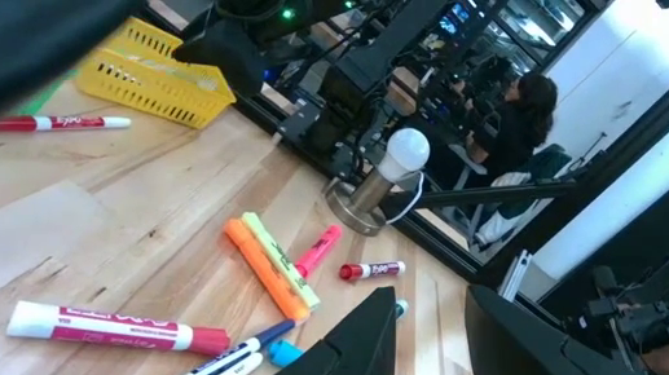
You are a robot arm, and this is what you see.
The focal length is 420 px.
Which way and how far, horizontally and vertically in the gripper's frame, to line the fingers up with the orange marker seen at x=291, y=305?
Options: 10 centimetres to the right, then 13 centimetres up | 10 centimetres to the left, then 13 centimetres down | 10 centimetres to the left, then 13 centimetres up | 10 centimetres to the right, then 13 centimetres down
10 centimetres to the left, then 13 centimetres down
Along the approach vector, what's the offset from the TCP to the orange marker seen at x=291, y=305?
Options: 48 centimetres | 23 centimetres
23 centimetres
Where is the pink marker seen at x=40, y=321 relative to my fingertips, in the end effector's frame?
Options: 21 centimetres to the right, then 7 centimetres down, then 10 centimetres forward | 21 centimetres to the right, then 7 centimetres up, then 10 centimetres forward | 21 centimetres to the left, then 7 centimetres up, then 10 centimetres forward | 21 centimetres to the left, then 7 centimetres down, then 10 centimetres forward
21 centimetres to the left, then 7 centimetres down, then 10 centimetres forward
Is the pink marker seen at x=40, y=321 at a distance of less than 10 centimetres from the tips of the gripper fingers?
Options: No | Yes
No
